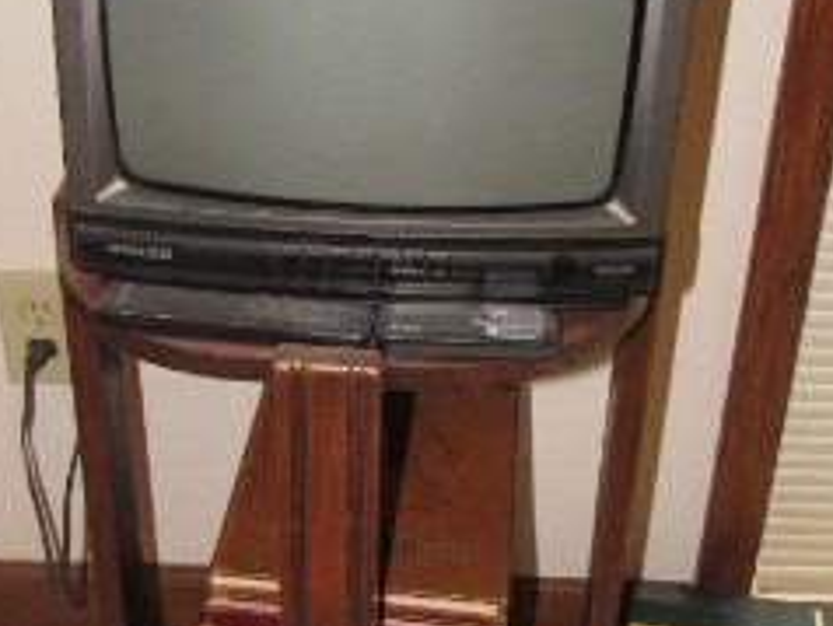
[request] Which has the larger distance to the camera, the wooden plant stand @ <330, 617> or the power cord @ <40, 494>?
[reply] The power cord.
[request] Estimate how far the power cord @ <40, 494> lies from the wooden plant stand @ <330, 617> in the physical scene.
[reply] Approximately 43.5cm.
